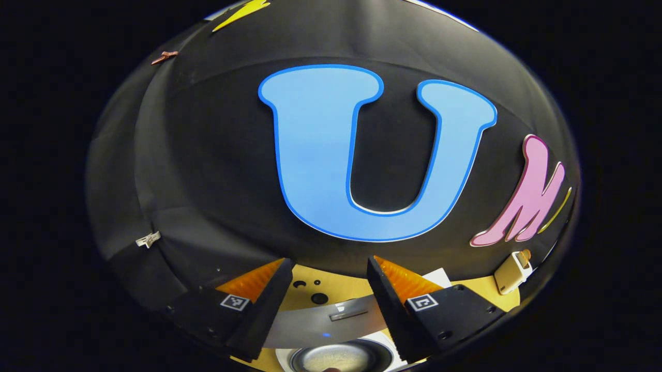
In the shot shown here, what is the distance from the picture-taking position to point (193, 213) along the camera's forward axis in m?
0.358

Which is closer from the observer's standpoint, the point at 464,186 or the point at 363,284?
the point at 464,186

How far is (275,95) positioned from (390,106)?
15.7cm

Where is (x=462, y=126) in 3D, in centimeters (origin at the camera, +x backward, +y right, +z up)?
(-16.2, 18.4, 10.4)

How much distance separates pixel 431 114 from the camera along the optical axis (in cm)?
16.8

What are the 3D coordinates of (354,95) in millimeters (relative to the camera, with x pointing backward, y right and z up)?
(-176, 29, 138)

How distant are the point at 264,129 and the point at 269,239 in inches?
12.10

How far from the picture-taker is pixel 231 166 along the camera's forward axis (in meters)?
0.272

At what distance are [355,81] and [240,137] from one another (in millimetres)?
202

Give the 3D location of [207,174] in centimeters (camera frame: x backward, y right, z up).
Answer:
(-29.7, -27.7, 4.4)

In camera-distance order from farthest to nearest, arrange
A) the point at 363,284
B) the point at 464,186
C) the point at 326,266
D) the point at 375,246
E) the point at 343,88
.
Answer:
the point at 363,284 > the point at 326,266 > the point at 375,246 > the point at 464,186 > the point at 343,88

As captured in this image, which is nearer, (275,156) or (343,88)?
(343,88)

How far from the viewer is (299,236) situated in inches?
13.86

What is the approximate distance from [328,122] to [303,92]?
6.0 cm

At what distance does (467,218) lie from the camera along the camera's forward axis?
0.235 m

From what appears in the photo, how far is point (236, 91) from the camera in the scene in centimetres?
19.1

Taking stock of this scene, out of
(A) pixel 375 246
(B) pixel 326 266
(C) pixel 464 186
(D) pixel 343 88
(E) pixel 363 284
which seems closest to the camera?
(D) pixel 343 88

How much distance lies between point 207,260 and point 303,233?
0.406 meters

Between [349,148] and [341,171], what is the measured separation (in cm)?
4.1

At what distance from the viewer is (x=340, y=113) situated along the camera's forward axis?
0.632ft

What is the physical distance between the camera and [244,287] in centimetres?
8.6

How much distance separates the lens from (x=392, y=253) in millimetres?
330

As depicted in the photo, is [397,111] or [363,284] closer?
[397,111]
